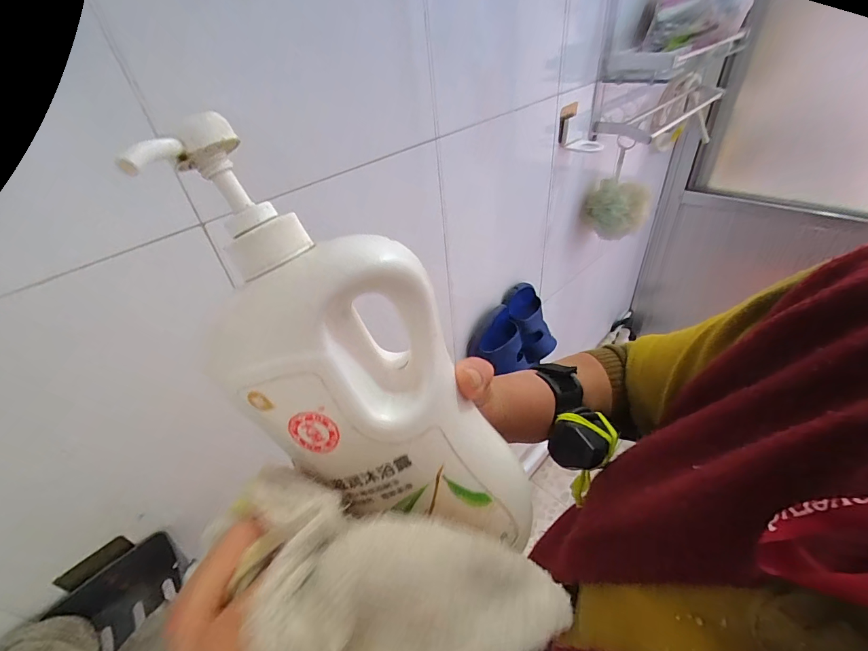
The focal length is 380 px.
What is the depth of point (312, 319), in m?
0.153
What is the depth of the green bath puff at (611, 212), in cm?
87.9
